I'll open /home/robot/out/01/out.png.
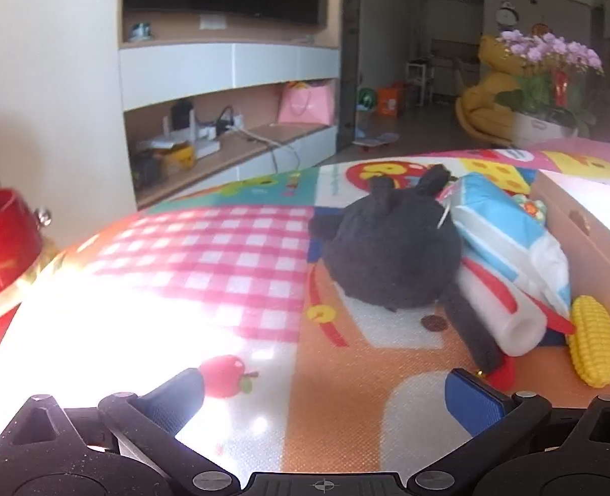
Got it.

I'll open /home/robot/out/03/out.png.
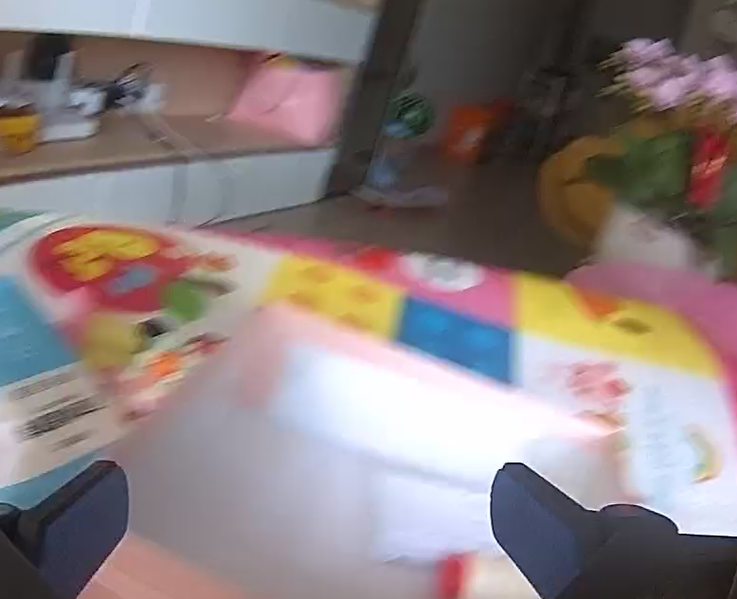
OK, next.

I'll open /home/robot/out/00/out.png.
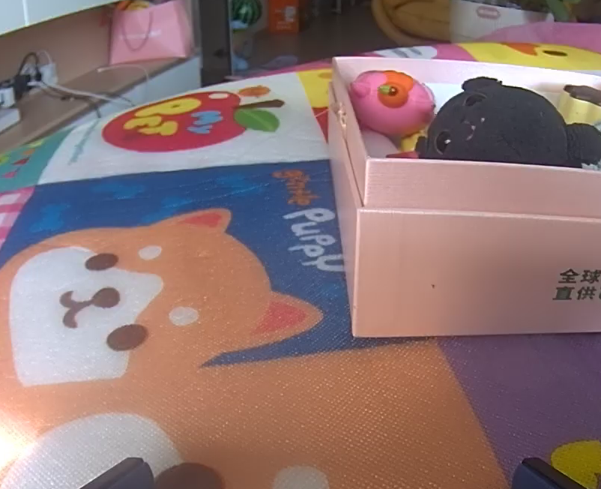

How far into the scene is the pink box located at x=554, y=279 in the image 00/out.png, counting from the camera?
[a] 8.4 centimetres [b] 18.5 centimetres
b
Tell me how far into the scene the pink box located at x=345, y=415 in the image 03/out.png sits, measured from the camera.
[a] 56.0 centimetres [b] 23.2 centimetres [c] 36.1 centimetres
c
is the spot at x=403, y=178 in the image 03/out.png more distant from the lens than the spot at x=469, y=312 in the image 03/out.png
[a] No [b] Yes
b
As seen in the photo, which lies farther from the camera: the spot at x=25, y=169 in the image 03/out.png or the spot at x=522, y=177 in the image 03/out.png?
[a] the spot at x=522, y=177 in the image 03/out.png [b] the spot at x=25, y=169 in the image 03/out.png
a
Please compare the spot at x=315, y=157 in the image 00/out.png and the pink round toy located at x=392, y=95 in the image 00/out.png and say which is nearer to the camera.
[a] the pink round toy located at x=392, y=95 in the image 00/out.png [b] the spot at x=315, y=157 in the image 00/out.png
a
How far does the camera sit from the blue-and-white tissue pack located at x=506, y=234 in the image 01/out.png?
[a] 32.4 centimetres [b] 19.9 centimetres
b
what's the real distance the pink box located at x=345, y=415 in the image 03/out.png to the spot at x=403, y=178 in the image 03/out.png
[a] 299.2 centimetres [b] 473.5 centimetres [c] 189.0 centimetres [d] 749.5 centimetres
a
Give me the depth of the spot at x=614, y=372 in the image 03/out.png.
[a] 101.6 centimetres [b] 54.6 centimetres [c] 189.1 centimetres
b
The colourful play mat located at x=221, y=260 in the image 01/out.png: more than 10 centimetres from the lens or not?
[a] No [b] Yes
b
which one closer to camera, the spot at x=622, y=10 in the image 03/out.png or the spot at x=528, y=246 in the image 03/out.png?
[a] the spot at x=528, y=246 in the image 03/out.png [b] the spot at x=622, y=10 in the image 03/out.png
a
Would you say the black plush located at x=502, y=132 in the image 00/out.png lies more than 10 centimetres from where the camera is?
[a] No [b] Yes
b
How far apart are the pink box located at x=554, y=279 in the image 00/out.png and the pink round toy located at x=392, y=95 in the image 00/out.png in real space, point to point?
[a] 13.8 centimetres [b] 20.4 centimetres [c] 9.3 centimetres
a
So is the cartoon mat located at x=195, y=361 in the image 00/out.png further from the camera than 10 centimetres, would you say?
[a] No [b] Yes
b
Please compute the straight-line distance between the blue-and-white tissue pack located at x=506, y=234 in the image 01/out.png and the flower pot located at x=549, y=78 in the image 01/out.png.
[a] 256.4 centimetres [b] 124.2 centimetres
b
